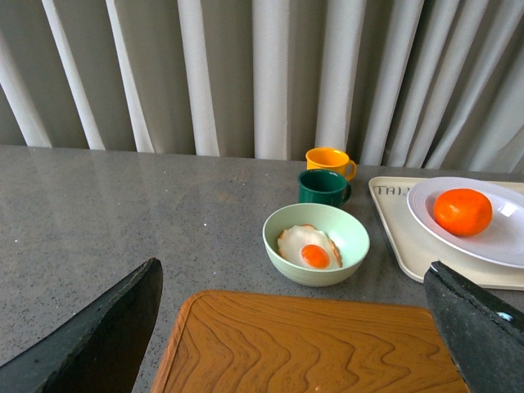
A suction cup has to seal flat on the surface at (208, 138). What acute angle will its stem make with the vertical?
80°
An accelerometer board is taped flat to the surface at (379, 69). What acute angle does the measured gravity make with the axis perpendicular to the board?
85°
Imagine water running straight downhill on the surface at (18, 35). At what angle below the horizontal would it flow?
85°
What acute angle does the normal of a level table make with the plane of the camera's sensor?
31°
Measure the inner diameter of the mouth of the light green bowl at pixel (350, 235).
13 centimeters
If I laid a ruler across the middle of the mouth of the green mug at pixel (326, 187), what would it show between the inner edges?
7 centimeters
